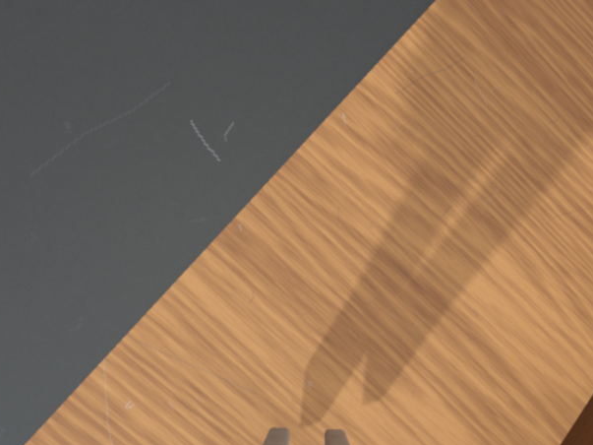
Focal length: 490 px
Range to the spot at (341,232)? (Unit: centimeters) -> 15.3 centimetres.
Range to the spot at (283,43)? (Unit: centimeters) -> 15.5 centimetres.
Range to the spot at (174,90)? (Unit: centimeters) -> 14.5 centimetres.
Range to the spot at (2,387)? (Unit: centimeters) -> 12.7 centimetres.
